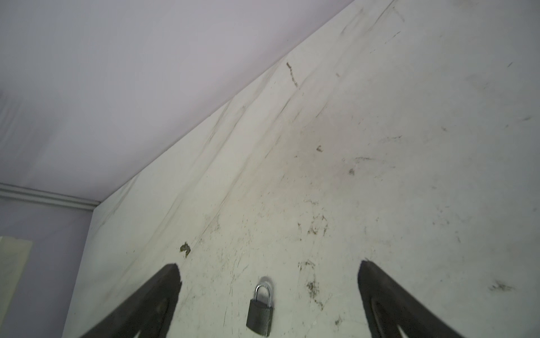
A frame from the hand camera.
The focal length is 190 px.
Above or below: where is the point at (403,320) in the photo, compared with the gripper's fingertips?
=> The point at (403,320) appears below the gripper's fingertips in the photo.
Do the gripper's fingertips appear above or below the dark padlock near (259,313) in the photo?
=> In the photo, the gripper's fingertips are above the dark padlock near (259,313).
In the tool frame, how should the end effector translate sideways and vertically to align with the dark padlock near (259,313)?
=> You'd move 0.3 in to the left and 6.9 in down.
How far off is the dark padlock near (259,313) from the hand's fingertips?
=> 7.5 in from the fingertips.
